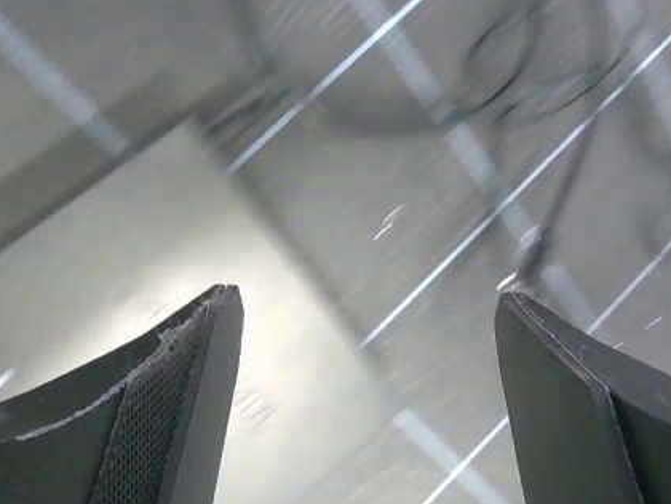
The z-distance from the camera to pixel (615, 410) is 77 mm.
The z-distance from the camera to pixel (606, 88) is 300 mm.
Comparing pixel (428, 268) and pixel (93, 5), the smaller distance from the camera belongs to pixel (93, 5).
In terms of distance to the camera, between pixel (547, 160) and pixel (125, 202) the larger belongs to pixel (547, 160).
